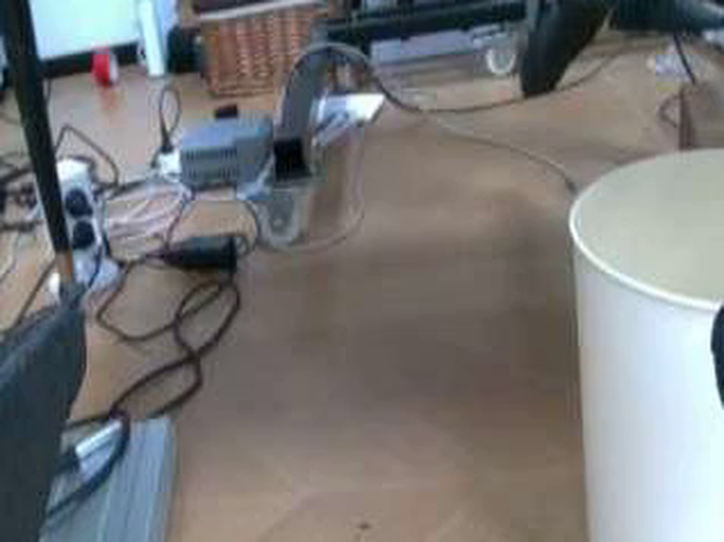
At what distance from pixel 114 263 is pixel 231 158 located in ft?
1.041

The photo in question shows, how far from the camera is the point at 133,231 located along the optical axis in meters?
1.411

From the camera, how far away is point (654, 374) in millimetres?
475

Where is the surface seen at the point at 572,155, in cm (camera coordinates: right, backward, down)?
(39.2, -140.6, -16.0)

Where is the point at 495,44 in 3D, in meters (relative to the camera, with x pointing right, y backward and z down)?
(0.327, -1.857, -0.419)

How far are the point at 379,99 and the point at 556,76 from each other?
2.329ft

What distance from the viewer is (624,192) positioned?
60.7 centimetres

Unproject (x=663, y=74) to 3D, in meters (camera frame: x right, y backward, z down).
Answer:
(0.680, -1.712, -0.333)

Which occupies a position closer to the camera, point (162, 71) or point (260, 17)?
point (260, 17)

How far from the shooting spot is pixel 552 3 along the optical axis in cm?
113.0

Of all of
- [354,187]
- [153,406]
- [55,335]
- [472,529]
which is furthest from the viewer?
[354,187]

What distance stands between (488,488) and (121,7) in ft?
7.402

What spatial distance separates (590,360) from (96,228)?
86.4cm

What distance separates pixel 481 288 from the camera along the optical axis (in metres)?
1.070

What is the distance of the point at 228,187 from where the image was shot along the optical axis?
152.8 centimetres

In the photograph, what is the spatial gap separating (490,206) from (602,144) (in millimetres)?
299

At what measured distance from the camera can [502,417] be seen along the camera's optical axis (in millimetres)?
833

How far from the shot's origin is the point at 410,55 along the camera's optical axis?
1928mm

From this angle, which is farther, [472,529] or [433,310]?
[433,310]

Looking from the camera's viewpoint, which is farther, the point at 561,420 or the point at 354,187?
the point at 354,187

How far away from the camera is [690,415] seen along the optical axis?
0.466 metres

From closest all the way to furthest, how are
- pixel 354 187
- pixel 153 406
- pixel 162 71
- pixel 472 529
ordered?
pixel 472 529 → pixel 153 406 → pixel 354 187 → pixel 162 71

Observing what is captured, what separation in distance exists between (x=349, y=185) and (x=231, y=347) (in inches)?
19.34
